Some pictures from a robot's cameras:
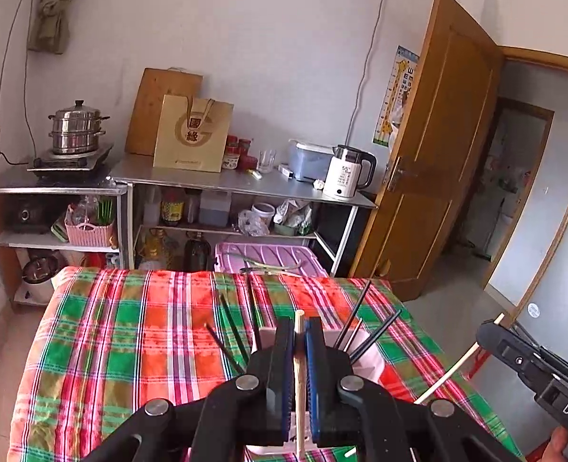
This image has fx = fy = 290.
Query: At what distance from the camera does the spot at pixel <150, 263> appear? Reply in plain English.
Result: The spot at pixel <150, 263> sits 1.38 meters from the camera.
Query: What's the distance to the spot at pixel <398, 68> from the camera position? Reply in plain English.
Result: The spot at pixel <398, 68> lies at roughly 1.54 meters from the camera.
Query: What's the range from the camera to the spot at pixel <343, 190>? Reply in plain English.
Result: In this image, the depth of the spot at pixel <343, 190> is roughly 1.30 meters.
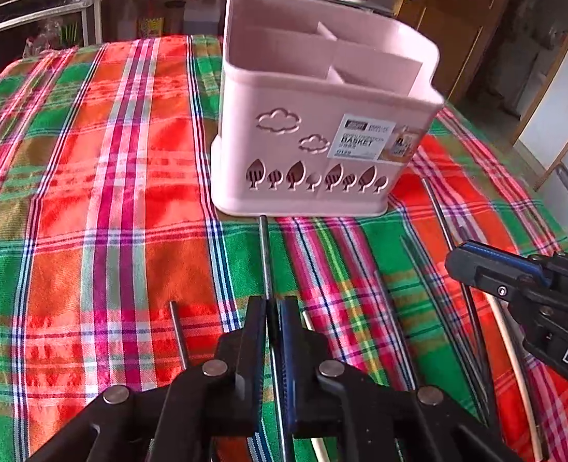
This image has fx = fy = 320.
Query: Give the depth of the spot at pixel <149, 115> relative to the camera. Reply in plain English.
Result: Measured from the camera, the spot at pixel <149, 115> is 0.28 meters away.
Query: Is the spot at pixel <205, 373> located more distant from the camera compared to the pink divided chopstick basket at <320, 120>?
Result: No.
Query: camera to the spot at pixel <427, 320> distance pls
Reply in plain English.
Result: In camera coordinates, the spot at pixel <427, 320> has a depth of 0.21 meters.
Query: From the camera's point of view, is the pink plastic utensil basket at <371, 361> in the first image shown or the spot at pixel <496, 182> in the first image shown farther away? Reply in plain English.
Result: Of the pair the spot at pixel <496, 182> in the first image shown and the pink plastic utensil basket at <371, 361> in the first image shown, the one farther out is the spot at pixel <496, 182> in the first image shown.
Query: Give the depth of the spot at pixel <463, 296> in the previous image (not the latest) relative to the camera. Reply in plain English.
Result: Looking through the camera, the spot at pixel <463, 296> in the previous image (not the latest) is about 2.29 meters away.
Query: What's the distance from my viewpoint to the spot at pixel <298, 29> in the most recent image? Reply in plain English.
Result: The spot at pixel <298, 29> in the most recent image appears at a camera distance of 0.21 meters.
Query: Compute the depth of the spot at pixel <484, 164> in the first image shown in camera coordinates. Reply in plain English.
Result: In camera coordinates, the spot at pixel <484, 164> in the first image shown has a depth of 2.85 meters.
